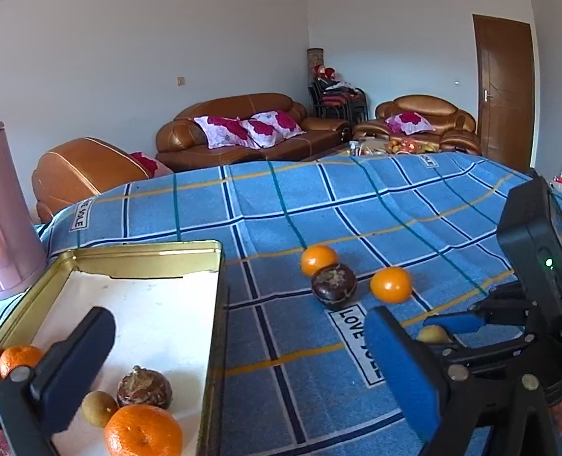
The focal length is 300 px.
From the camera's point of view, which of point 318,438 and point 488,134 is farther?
point 488,134

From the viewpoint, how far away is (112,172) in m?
1.107

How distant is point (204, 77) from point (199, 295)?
3.077 meters

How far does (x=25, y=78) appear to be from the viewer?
1.407 m

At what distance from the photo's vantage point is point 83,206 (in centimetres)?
40.0

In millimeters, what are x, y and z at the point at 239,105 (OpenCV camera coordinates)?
(-410, -1280, 2934)

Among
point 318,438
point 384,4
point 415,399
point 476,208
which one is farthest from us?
point 384,4

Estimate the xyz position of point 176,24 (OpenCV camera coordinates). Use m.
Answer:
(-0.956, -2.023, 2.328)

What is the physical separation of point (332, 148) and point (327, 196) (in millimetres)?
2834

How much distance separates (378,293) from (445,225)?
21.1 centimetres

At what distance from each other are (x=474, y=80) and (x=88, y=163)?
14.238 feet

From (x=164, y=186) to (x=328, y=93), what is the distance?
3.887 meters

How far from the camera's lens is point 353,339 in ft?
0.776

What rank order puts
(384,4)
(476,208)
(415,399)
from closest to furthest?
(415,399) < (476,208) < (384,4)

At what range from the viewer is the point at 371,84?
387.1 centimetres

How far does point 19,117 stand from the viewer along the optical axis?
147.4 centimetres

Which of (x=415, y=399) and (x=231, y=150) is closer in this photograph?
(x=415, y=399)

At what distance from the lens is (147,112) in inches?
94.48

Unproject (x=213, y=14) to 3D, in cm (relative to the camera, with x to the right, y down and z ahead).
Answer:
(-65.0, -234.4, 262.7)

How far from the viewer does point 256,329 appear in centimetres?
25.4

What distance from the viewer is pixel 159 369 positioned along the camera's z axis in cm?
20.4

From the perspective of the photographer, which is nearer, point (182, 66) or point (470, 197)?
point (470, 197)

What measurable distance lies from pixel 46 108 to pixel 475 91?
476.3 centimetres
